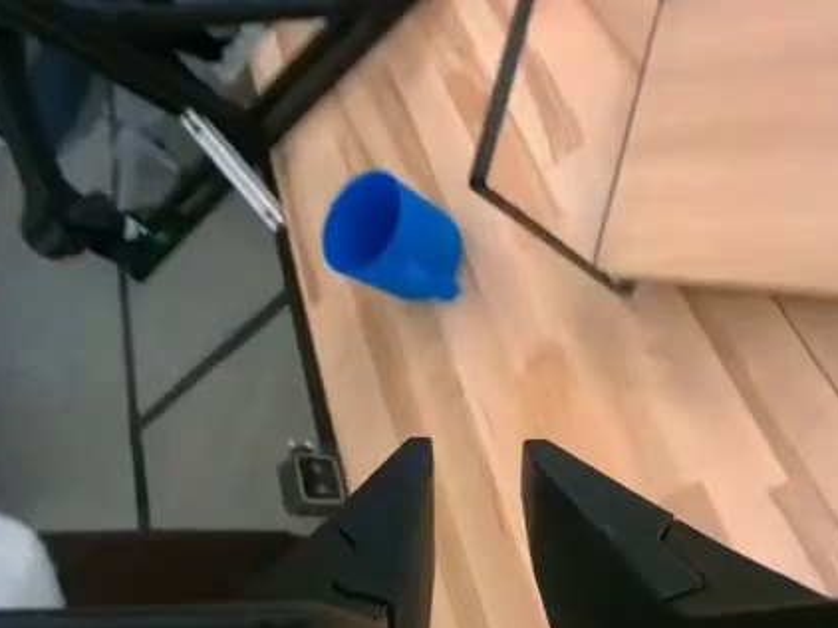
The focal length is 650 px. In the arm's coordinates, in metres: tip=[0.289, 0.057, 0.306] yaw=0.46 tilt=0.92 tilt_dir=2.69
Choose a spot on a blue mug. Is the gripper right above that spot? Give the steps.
Blue mug: pixel (419, 239)
Spot straight below the gripper: (829, 535)
Error right in the image ≈ -0.222 m
Error up in the image ≈ 0.218 m
Image right, in the arm's axes = (cos(yaw), sin(yaw)) = (cos(0.46), sin(0.46)) = (0.896, 0.444)
Image up, in the arm's axes = (-sin(yaw), cos(yaw)) = (-0.444, 0.896)
Move = error right × image right + error up × image up = -0.222 × (0.896, 0.444) + 0.218 × (-0.444, 0.896) = (-0.296, 0.097) m
New position = tip + move = (0.289, 0.057) + (-0.296, 0.097) = (-0.007, 0.154) m
Distance to move = √((-0.296)² + 0.097²) = 0.311 m
Lined up (within 0.02 m)? 0.311 ≥ 0.02, so no
